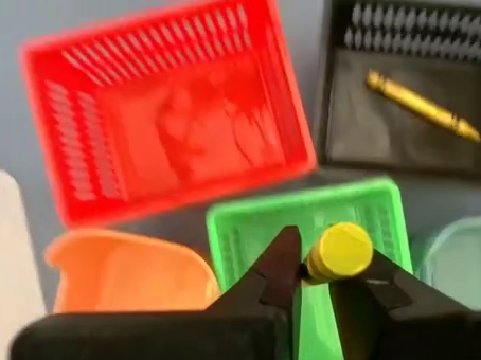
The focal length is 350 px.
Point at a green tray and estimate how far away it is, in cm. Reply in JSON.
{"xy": [330, 210], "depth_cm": 25.2}
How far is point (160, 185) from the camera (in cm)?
25.2
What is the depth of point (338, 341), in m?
0.251
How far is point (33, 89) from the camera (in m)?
0.197
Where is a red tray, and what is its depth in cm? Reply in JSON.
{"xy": [165, 99], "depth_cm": 25.3}
